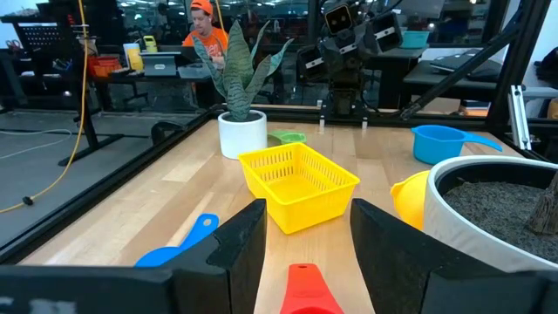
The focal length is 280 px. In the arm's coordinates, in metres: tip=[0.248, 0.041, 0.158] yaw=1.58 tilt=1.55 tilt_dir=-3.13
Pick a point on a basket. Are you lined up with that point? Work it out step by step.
Basket: at (305, 186)
Where the gripper would land if lowered straight down: below the picture
Offset right in the picture ~ 0.028 m
Offset up in the picture ~ 0.310 m
Picture right, in the arm's axes = (cos(yaw), sin(yaw)) = (cos(1.58), sin(1.58)) = (-0.009, 1.000)
Picture up, in the arm's axes = (-sin(yaw), cos(yaw)) = (-1.000, -0.009)
Move = offset right * picture right + offset up * picture up = 0.028 * (-0.009, 1.000) + 0.310 * (-1.000, -0.009) = (-0.310, 0.025) m
Target = tip + move = (0.248, 0.041) + (-0.310, 0.025) = (-0.062, 0.066) m
Distance to move = sqrt((-0.310)**2 + 0.025**2) = 0.311 m
Lined up (within 0.02 m)? 0.311 >= 0.02, so no
